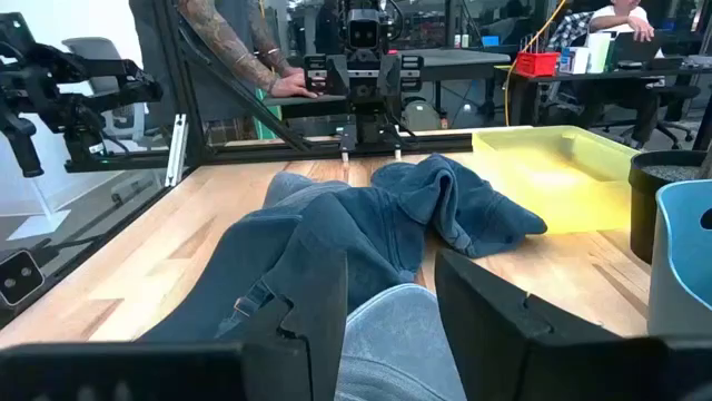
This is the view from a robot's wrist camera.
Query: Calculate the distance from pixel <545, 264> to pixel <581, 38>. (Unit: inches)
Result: 102.2
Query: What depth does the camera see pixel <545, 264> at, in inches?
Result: 15.2
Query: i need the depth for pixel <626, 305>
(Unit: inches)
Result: 12.7
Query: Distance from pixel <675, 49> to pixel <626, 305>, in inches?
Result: 138.4
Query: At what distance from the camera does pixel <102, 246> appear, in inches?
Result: 18.6
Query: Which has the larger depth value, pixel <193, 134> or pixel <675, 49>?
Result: pixel <675, 49>
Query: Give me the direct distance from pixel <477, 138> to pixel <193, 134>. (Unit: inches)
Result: 21.8
